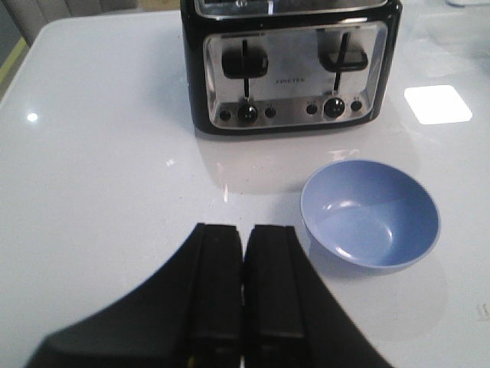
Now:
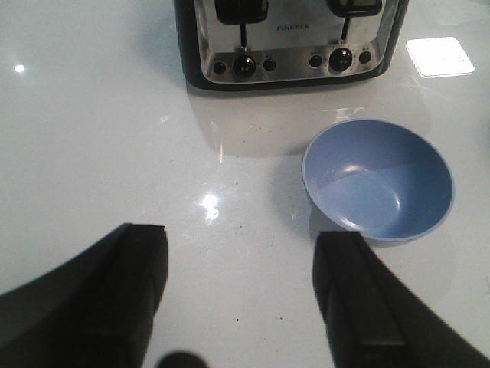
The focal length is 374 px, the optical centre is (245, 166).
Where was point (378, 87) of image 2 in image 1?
[370, 132]
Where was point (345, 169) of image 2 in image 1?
[341, 205]
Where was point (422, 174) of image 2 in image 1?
[411, 209]
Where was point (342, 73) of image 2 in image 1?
[336, 120]
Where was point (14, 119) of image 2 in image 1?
[38, 162]
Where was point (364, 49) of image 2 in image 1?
[354, 99]
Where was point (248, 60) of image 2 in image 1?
[251, 108]
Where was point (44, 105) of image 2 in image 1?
[65, 149]
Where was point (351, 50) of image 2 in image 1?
[343, 99]
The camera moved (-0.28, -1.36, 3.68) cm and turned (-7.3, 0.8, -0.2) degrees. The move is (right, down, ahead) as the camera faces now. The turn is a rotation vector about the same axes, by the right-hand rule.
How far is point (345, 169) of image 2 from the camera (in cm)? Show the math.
In image 1: (341, 205)
Lens distortion: small
Without the rotation = (341, 205) rotated by (7.3, -0.8, 0.2) degrees = (335, 157)
Parallax in y = 157 − 169 = -12 px
Pixels from centre = 157 − 166 = -9 px
Depth = (focal length × move down − pixels from centre × move ahead) / parallax = (374 × (-1.36) − (-9) × 3.68) / (-12) = (-508.64 − (-33.12)) / (-12) = -475.52 / (-12) = 39.6 cm
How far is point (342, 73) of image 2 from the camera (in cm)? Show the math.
In image 1: (336, 120)
Lens distortion: small
Without the rotation = (336, 120) rotated by (7.3, -0.8, 0.2) degrees = (333, 71)
Parallax in x = 333 − 342 = -9 px, too small to triangulate
Depth ≈ 45.9 cm
